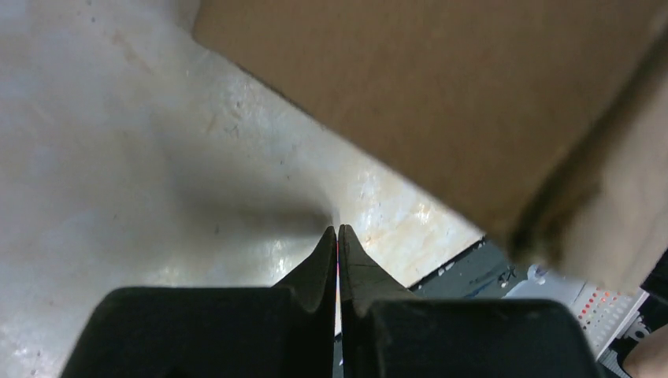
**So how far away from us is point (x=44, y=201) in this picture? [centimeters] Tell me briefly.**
The z-distance from the camera to point (x=44, y=201) is 8.4 cm.

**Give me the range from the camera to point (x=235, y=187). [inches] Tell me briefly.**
In this image, the depth of point (x=235, y=187) is roughly 4.5 in.

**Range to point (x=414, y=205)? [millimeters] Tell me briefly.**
The camera is separated from point (x=414, y=205) by 188 mm.

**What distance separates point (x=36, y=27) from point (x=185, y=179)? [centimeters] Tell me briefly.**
The 3D distance between point (x=36, y=27) and point (x=185, y=179) comes to 4.8 cm.

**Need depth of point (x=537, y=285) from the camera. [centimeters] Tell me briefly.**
Point (x=537, y=285) has a depth from the camera of 42.2 cm.

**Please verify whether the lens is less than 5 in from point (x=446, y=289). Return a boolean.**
false

